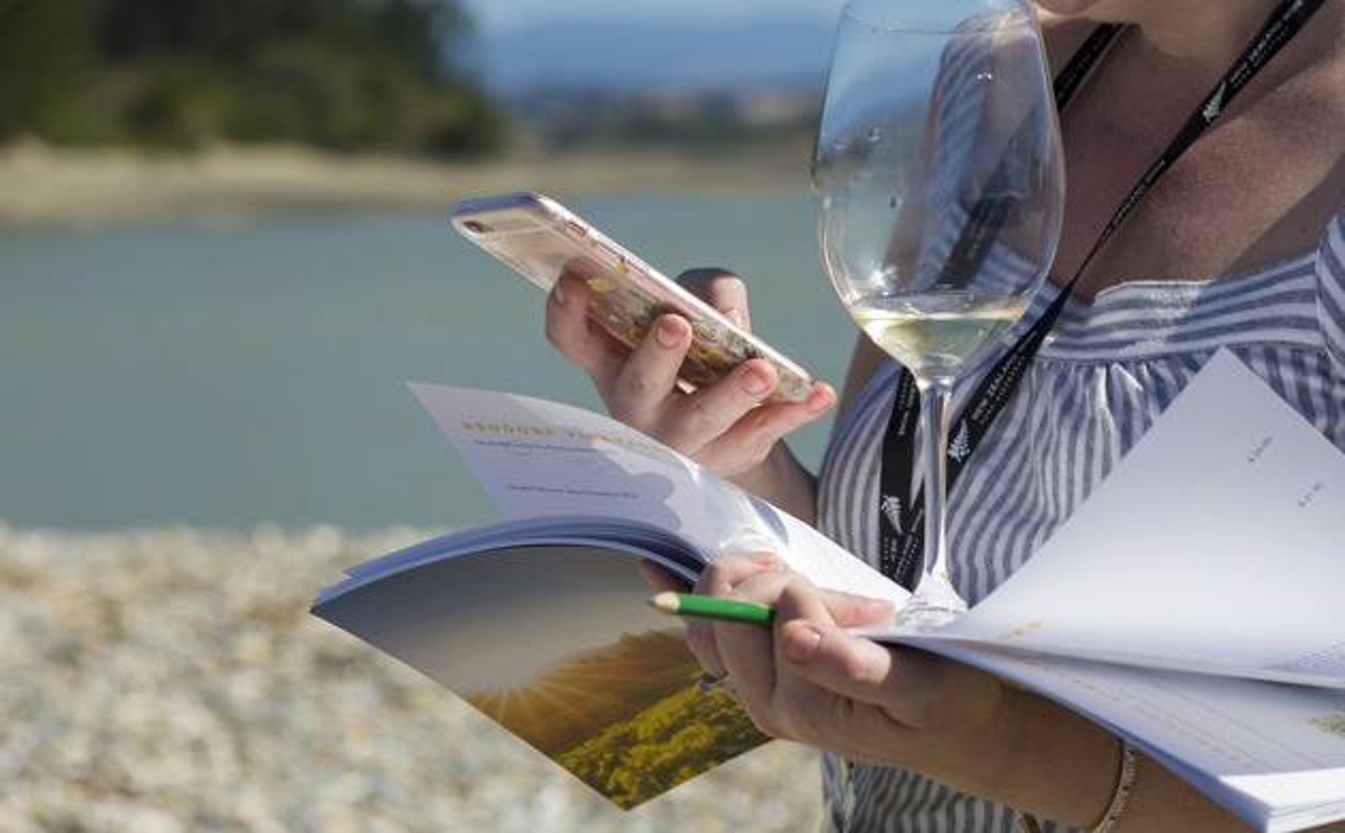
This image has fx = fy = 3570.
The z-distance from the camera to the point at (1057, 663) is 1.11 metres.
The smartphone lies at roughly 1.30 metres from the camera.
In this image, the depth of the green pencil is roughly 1.11 metres.
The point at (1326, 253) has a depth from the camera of 1.30 metres.
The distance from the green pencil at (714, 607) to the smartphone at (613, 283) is 0.22 metres.
